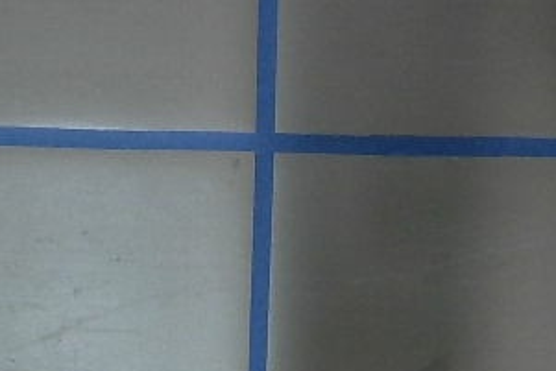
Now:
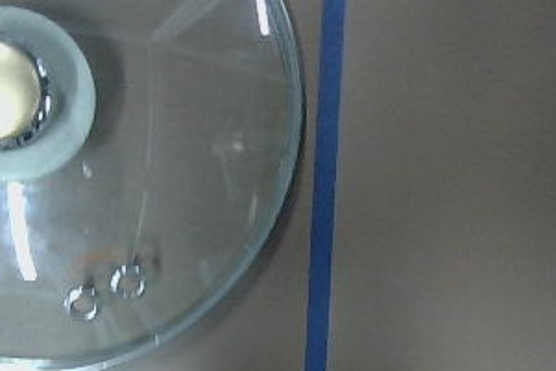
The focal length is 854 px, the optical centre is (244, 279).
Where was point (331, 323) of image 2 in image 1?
[278, 79]
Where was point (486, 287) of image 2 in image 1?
[417, 43]
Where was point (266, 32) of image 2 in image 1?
out of view
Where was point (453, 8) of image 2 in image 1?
out of view
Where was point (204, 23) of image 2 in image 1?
out of view
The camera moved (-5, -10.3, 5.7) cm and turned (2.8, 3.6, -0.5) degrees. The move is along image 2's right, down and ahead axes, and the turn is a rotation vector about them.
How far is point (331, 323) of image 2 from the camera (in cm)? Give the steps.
Same point in image 1: (278, 79)
Lens distortion: small
Corrected for the turn = (278, 79) rotated by (-2.8, -3.6, 0.5) degrees = (226, 123)
Parallax in y = 123 - 323 = -200 px
Pixels from centre = 123 - 279 = -156 px
Depth = (focal length · move down - pixels from centre · move ahead) / parallax = (854 · (-10.3) - (-156) · 5.7) / (-200) = (-8796.2 - (-889.2)) / (-200) = -7907 / (-200) = 39.5 cm
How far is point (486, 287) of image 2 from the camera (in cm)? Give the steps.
Same point in image 1: (417, 43)
Lens distortion: small
Corrected for the turn = (417, 43) rotated by (-2.8, -3.6, 0.5) degrees = (362, 91)
Parallax in y = 91 - 287 = -196 px
Pixels from centre = 91 - 279 = -188 px
Depth = (focal length · move down - pixels from centre · move ahead) / parallax = (854 · (-10.3) - (-188) · 5.7) / (-196) = (-8796.2 - (-1071.6)) / (-196) = -7724.6 / (-196) = 39.4 cm
